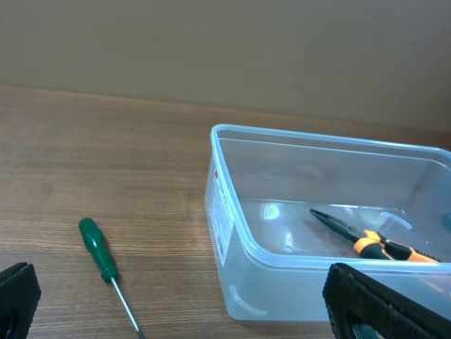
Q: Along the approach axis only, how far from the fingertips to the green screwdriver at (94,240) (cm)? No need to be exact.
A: 16 centimetres
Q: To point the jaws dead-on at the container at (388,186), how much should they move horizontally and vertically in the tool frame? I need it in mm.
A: right by 271 millimetres; down by 125 millimetres
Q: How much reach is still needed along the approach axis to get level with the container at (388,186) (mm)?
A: 282 millimetres
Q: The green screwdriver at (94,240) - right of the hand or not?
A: no
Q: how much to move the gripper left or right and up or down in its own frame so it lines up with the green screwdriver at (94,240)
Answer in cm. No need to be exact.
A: left by 8 centimetres; down by 11 centimetres
